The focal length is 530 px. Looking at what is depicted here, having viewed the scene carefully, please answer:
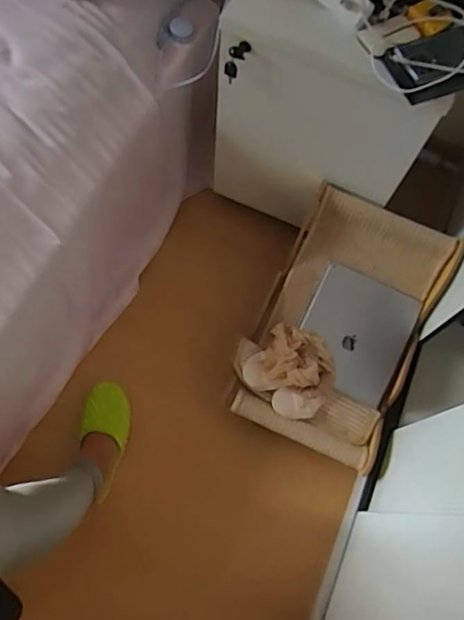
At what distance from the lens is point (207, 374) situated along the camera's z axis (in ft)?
4.094

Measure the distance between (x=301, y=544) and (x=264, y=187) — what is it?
77.1cm

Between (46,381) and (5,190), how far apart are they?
42.9 centimetres

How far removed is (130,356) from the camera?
4.123ft

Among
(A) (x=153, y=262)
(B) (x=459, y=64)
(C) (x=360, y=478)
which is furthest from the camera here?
(A) (x=153, y=262)

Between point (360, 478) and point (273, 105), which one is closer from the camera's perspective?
point (273, 105)

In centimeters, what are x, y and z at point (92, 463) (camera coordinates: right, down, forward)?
(-29.4, 32.3, 115.6)

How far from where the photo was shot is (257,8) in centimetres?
82.7

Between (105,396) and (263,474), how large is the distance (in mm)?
395

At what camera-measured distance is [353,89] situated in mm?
910

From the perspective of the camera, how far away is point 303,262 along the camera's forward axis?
46.23 inches

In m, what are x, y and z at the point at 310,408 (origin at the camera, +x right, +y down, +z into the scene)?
(0.162, 0.200, 1.103)

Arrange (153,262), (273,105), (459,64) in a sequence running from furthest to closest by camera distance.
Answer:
(153,262)
(273,105)
(459,64)

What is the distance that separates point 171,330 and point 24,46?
65.0cm

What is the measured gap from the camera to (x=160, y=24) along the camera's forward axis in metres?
1.048

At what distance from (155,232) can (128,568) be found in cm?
73.0

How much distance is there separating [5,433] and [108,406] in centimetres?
21.7

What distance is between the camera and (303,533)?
3.851 feet

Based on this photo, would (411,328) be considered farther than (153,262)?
No

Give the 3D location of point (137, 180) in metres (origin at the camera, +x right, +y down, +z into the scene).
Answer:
(-0.194, -0.267, 1.088)

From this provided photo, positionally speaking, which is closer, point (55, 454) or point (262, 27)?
point (262, 27)

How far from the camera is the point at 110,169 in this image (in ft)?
3.351

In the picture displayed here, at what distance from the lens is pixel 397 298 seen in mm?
1151
